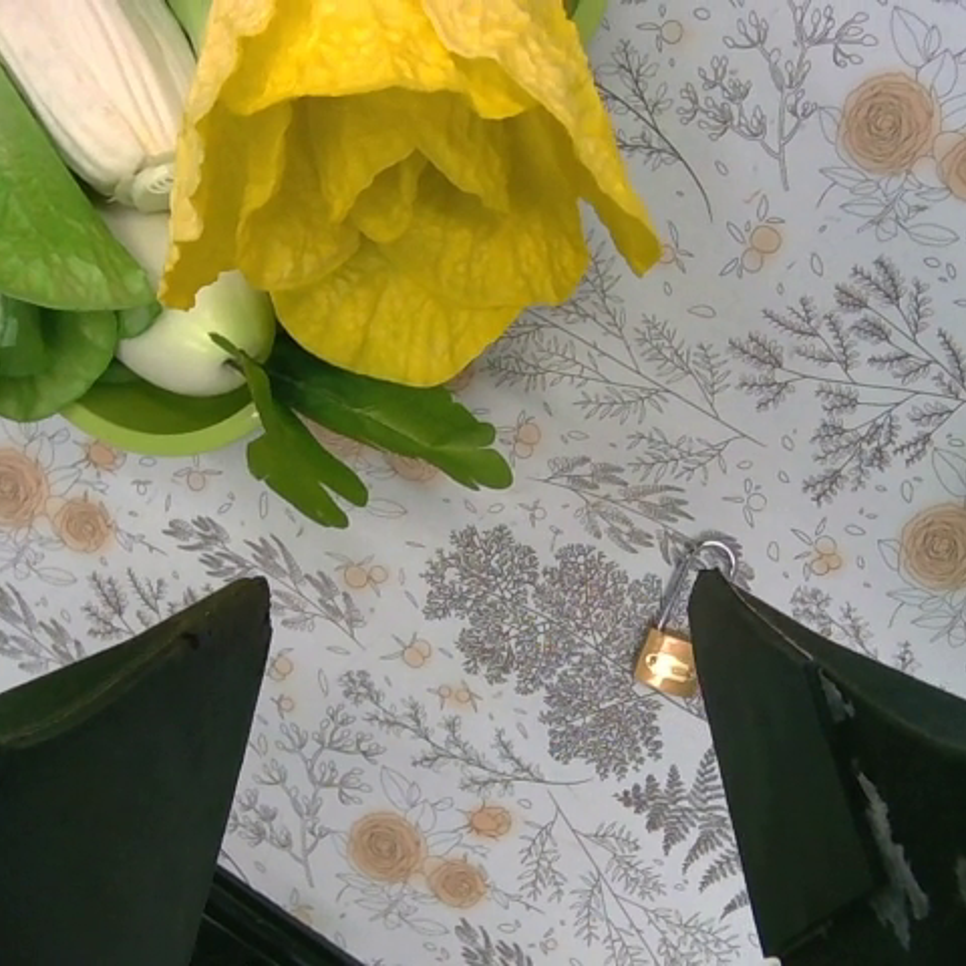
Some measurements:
Prompt: Please estimate the fingertips' distance from the padlock near <663, 665>.
Response: My estimate: 23.2 centimeters.

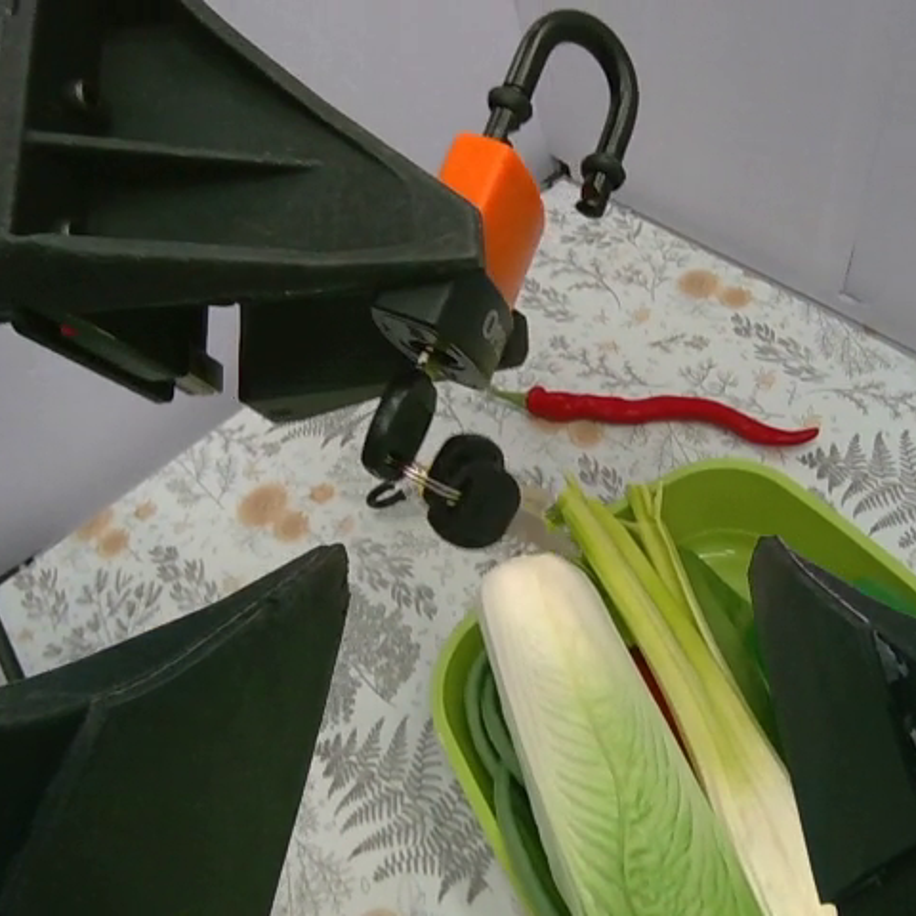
Prompt: Please estimate the fingertips' distance from the black shackle near <565, 27>.
Response: My estimate: 11.3 centimeters.

